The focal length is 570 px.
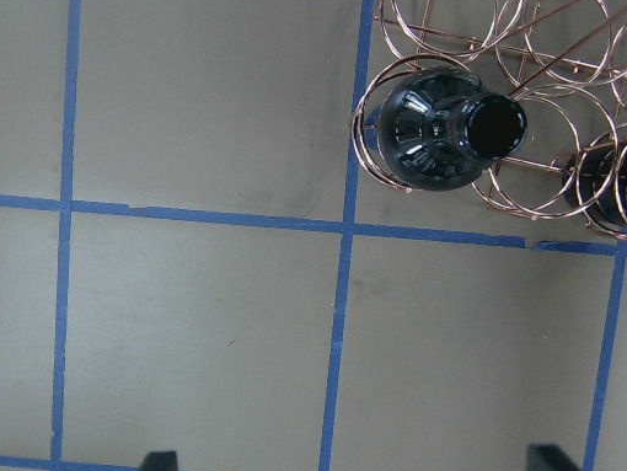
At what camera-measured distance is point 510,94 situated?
438mm

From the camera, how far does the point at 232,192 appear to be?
0.489 meters

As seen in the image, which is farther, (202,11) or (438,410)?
(438,410)

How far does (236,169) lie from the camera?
487 mm

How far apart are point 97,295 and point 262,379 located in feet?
0.532

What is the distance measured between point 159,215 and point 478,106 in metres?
0.327

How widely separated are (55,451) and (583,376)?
477 mm

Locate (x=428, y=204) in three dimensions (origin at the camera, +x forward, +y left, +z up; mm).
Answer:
(489, -98, 26)

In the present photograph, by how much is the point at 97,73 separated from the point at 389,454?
41.6 cm

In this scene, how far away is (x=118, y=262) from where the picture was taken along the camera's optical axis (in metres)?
0.495

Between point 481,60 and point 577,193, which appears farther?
point 481,60

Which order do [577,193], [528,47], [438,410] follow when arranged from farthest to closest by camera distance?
1. [438,410]
2. [528,47]
3. [577,193]

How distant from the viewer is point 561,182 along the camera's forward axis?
487mm

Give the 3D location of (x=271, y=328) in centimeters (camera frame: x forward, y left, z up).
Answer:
(50.0, 3.7, -8.2)

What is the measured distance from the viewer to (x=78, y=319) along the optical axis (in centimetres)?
50.0

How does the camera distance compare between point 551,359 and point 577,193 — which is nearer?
point 577,193

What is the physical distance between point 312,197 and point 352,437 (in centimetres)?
21.7

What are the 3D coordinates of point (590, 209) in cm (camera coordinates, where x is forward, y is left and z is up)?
(44.6, -21.5, 2.0)

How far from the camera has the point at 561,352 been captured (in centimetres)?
50.1

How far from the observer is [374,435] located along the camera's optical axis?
0.508 m

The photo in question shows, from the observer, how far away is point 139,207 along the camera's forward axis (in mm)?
491

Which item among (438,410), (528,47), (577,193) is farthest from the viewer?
(438,410)

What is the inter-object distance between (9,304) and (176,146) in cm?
20.4
